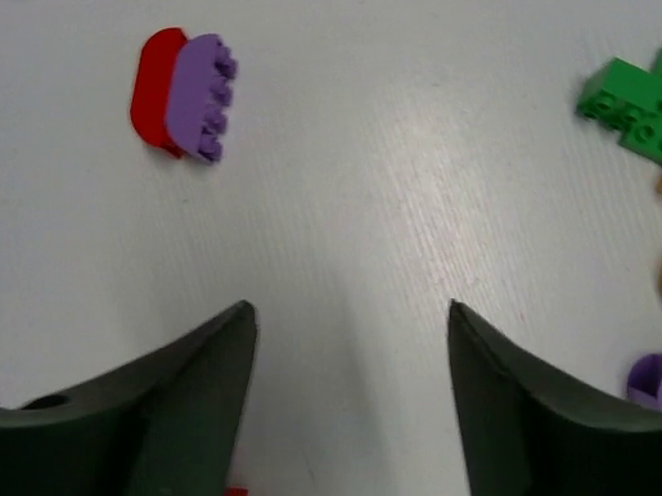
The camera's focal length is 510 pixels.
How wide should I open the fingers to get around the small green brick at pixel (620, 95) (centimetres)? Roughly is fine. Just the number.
4
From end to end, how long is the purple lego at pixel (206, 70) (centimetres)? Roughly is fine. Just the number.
6
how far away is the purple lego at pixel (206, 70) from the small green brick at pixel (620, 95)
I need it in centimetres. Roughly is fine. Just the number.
22
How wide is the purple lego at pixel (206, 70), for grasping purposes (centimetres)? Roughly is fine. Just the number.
3
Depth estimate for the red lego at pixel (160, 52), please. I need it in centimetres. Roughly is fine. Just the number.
26
